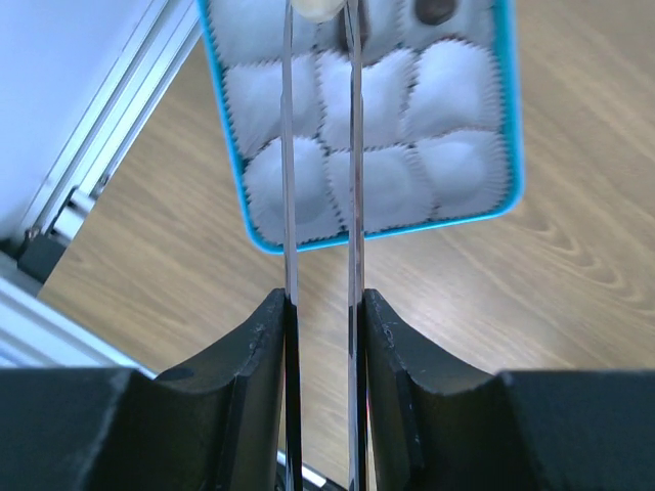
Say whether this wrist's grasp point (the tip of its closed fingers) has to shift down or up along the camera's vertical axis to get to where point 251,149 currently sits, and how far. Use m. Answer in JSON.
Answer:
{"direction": "up", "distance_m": 0.087}

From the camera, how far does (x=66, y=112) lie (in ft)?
1.039

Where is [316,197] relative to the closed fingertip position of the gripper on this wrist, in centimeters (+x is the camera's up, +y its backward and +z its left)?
(5.4, -13.9, 0.8)

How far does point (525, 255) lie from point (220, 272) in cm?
25.1

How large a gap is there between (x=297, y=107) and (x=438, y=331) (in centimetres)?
21.4

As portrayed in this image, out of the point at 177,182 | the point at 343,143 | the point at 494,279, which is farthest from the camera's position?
the point at 494,279

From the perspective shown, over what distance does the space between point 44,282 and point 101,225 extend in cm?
8.3

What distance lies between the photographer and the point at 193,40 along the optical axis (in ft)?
0.998

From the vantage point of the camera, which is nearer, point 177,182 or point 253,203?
point 253,203

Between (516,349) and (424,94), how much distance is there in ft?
0.749

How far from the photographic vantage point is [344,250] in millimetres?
324

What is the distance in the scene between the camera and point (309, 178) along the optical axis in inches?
11.28

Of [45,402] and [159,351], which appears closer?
[45,402]

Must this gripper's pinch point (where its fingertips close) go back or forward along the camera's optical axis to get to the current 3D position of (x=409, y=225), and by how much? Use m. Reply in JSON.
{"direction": "forward", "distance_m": 0.136}

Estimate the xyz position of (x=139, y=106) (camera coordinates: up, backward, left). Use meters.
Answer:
(0.113, -0.316, 0.153)

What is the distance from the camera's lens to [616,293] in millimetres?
336

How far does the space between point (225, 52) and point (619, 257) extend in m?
0.345

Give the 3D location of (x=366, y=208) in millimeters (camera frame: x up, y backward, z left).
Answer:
(30, -293, -26)

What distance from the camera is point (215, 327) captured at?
1.109ft

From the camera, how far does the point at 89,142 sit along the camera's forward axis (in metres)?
0.334

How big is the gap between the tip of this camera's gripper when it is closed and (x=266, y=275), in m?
0.186

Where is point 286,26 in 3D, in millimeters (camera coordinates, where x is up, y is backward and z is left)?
(144, -256, 29)

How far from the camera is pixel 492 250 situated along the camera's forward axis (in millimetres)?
326

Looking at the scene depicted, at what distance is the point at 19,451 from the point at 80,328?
0.362 metres

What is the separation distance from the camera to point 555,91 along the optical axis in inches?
11.77

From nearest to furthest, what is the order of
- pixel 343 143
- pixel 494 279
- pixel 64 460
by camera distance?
pixel 64 460 < pixel 343 143 < pixel 494 279

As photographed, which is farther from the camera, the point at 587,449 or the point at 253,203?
the point at 253,203
